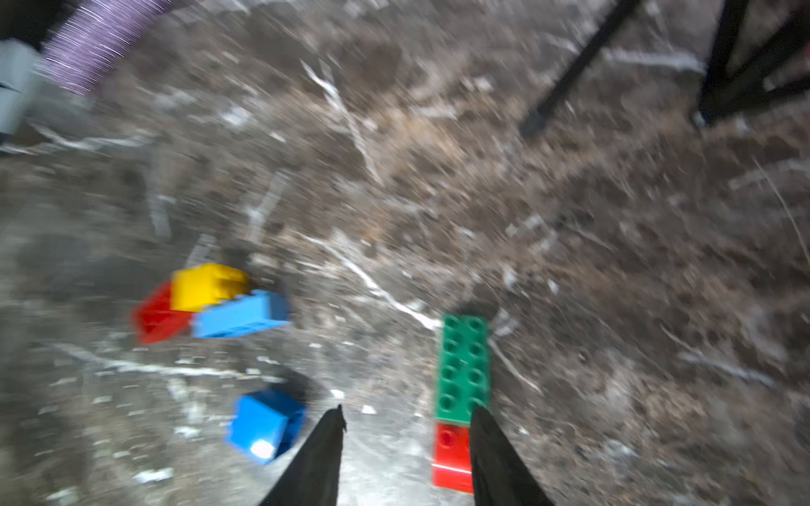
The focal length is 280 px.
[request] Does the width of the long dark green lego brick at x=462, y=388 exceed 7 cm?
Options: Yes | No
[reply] No
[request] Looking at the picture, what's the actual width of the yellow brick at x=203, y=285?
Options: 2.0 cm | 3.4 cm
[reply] 3.4 cm
